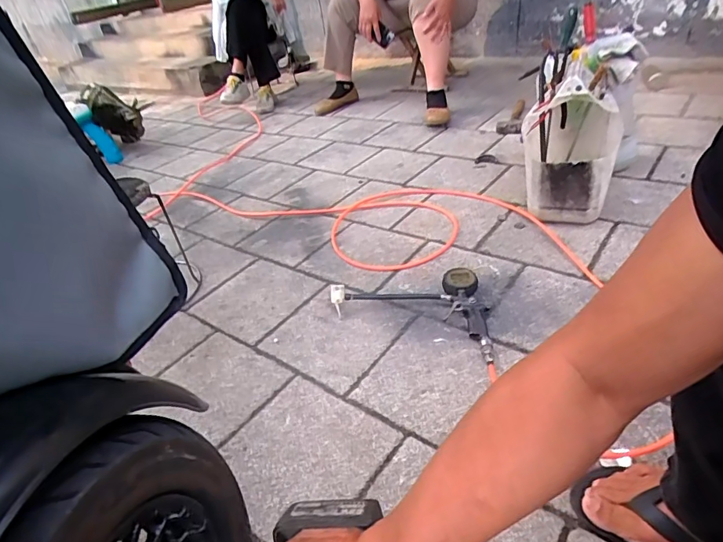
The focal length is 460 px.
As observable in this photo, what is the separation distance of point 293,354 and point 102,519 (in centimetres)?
59.8

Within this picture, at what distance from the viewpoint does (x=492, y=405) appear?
1.189ft

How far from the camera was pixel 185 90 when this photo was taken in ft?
8.24

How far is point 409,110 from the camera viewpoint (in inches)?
79.70

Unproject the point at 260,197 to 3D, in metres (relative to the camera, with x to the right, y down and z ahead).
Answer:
(-0.326, -0.238, 1.505)

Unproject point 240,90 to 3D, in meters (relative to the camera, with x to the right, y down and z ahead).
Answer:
(-0.553, -0.829, 2.128)

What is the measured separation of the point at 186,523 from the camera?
435 millimetres

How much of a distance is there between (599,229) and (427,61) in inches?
41.88

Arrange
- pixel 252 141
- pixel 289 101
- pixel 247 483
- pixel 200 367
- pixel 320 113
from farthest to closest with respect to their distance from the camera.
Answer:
pixel 289 101 → pixel 320 113 → pixel 252 141 → pixel 200 367 → pixel 247 483

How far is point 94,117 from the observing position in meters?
1.85

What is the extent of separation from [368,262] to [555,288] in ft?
1.44

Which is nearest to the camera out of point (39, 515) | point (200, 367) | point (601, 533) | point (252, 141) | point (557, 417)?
point (39, 515)

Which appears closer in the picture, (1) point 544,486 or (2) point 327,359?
(1) point 544,486

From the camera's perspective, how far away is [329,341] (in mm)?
930

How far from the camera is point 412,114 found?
198.7cm

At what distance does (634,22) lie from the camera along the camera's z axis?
194.6 cm

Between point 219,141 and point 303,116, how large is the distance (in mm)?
398

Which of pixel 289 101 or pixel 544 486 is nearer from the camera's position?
pixel 544 486

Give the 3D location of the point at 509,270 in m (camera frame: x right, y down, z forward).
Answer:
(0.329, -0.002, 1.033)

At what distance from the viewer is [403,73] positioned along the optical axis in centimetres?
231.2

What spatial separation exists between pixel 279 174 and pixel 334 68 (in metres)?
0.86

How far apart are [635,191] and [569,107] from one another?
0.29m

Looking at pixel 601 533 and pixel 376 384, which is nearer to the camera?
pixel 601 533
